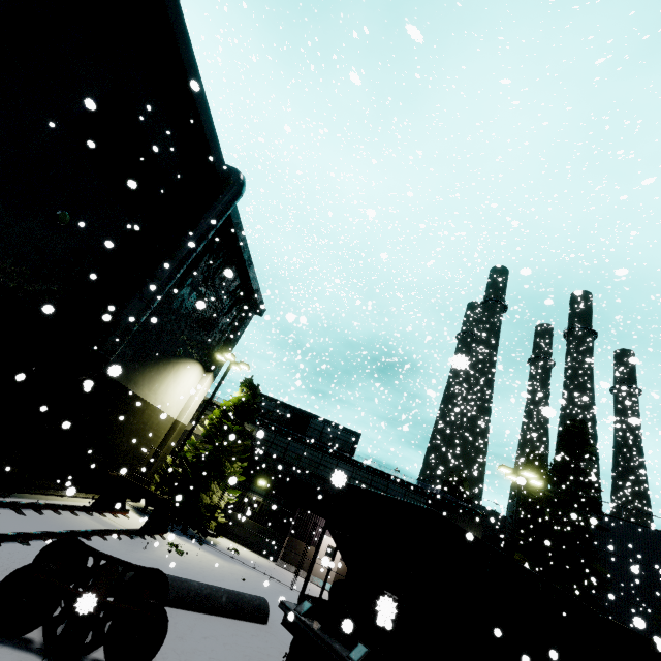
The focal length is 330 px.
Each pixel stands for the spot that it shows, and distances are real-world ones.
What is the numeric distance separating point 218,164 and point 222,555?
1962cm

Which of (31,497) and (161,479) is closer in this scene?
(31,497)

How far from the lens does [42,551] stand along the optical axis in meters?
7.29

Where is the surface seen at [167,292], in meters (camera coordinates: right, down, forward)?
(-8.42, -1.95, 17.11)

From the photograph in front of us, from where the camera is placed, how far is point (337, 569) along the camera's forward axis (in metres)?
22.6

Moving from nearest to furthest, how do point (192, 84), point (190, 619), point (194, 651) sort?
point (192, 84)
point (194, 651)
point (190, 619)

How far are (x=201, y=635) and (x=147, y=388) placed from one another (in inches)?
506

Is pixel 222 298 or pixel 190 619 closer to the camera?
pixel 190 619

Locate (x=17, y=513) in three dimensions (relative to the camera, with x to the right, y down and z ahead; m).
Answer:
(-9.57, 5.59, 10.09)

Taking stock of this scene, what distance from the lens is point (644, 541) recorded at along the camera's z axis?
93.6 ft

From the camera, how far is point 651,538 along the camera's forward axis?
28516 mm

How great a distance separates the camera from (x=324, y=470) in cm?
2400

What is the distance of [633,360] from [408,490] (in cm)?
1980

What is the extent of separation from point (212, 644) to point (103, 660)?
303 cm

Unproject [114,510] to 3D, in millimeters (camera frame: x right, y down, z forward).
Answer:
(-9672, 8056, 14773)

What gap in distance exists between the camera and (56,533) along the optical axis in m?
9.48

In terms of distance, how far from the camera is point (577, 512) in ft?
89.6

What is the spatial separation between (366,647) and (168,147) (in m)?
17.5

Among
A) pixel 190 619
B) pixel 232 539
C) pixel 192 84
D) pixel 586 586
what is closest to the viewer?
pixel 192 84

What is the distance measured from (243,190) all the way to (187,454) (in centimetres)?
1625

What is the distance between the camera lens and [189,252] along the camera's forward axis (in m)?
14.6

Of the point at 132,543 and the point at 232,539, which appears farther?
the point at 232,539

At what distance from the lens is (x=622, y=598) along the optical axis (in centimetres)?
2705
